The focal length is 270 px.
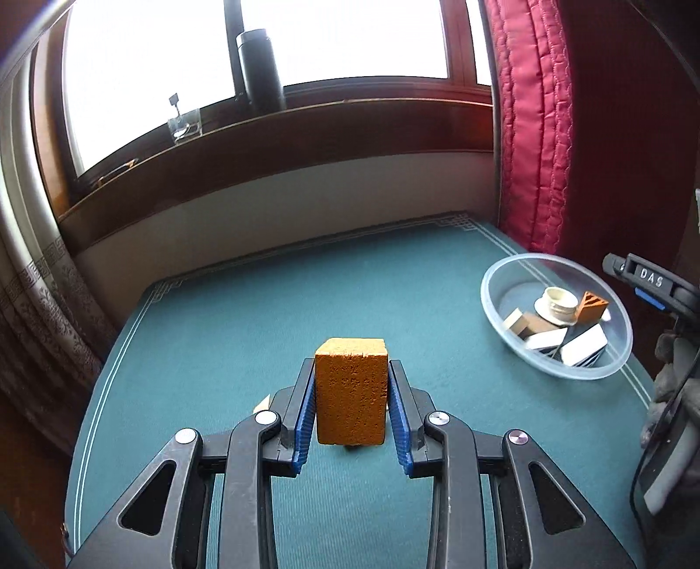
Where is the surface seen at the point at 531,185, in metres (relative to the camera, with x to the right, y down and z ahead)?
(0.310, -0.191, 0.357)

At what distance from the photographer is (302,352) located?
309mm

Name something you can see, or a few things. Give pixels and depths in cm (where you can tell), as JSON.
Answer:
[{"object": "cream jar lid", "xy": [557, 300]}, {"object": "green table", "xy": [263, 315], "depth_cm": 37.3}, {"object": "dark bottle", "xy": [260, 70]}, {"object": "orange block", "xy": [351, 390], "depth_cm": 10.2}, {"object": "red quilted curtain", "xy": [538, 131], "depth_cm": 28.9}, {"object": "clear plastic bowl", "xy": [497, 272]}]

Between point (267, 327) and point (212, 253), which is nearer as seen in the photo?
point (267, 327)

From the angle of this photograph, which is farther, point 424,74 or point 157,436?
point 424,74

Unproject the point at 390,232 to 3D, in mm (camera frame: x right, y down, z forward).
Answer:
(81, -129, 525)

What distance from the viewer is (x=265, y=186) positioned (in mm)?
462

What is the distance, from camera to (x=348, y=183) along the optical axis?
1.614 ft

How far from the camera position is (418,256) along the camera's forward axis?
0.440 metres

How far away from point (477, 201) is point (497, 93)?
0.277 meters

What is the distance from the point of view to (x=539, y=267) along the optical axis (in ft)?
1.136

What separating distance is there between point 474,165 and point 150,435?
743 mm

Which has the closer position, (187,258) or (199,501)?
(199,501)

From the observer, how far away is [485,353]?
0.268 metres

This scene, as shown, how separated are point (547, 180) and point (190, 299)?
0.649m

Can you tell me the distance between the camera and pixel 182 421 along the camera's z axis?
239mm

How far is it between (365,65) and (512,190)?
43.3cm

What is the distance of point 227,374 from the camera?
293 millimetres
